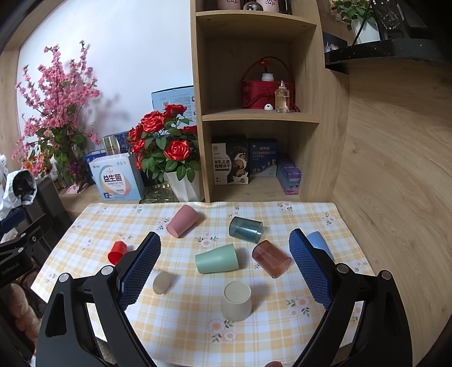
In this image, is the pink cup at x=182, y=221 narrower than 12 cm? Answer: Yes.
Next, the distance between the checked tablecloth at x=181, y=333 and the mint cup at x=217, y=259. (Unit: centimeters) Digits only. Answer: 21.1
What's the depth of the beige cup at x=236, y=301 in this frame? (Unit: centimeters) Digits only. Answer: 26.8
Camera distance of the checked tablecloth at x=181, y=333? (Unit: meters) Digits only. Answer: 0.279
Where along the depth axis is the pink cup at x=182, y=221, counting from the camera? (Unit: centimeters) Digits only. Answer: 55.1
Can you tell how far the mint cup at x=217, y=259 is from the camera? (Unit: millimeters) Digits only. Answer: 409
